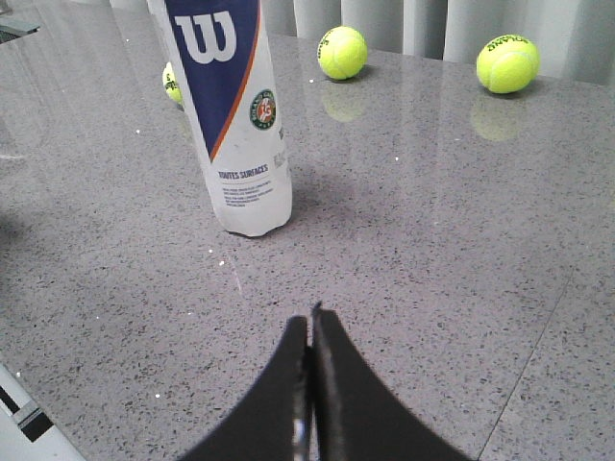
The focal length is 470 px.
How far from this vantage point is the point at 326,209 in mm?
413

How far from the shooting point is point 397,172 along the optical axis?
1.458ft

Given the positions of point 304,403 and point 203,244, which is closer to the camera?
point 304,403

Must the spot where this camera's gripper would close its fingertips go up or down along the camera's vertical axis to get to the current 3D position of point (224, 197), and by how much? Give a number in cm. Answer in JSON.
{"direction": "up", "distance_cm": 5.0}

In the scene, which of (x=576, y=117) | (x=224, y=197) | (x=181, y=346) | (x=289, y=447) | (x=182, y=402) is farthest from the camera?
(x=576, y=117)

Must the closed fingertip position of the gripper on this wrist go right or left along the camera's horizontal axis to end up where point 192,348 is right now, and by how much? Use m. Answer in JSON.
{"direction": "left", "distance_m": 0.080}

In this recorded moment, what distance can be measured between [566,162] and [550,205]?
0.068 metres

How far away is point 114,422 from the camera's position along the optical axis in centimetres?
27.9

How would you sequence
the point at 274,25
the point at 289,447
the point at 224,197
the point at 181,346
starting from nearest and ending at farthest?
1. the point at 289,447
2. the point at 181,346
3. the point at 224,197
4. the point at 274,25

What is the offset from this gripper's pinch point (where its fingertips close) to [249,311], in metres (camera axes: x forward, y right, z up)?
(0.215, -0.044, -0.033)

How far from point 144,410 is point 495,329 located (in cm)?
21.9

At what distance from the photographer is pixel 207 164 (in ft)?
1.176

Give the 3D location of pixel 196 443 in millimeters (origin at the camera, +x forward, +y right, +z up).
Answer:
(263, -64, -124)

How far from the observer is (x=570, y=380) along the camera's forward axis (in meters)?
0.264

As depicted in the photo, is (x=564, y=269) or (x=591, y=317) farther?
(x=564, y=269)

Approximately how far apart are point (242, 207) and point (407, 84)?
324 millimetres

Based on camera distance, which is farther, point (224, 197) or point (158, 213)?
point (158, 213)

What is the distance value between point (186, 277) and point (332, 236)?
119mm

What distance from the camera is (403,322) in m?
0.309

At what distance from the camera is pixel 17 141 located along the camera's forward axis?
0.606 metres

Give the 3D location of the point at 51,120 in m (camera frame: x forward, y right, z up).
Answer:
(0.645, -0.353, 0.136)

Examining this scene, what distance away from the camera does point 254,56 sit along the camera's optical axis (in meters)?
0.303

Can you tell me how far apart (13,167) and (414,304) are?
489 mm

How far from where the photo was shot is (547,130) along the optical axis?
46.8 centimetres

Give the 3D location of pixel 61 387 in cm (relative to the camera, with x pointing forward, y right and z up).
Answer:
(30.3, -15.9, -10.7)

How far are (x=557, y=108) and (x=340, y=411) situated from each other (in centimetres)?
51.6

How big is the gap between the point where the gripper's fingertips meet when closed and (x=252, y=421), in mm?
47
